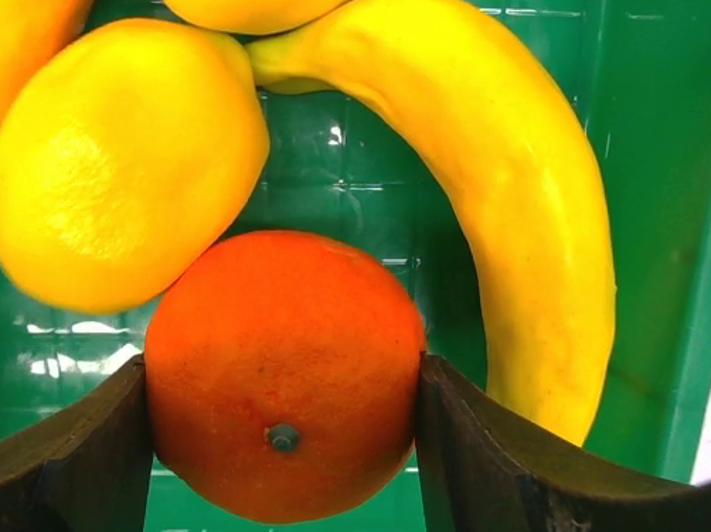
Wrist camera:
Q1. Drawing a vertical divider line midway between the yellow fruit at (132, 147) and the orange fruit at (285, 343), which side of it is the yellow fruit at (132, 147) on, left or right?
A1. Left.

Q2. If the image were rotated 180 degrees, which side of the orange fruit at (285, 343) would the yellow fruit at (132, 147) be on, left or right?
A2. Right.

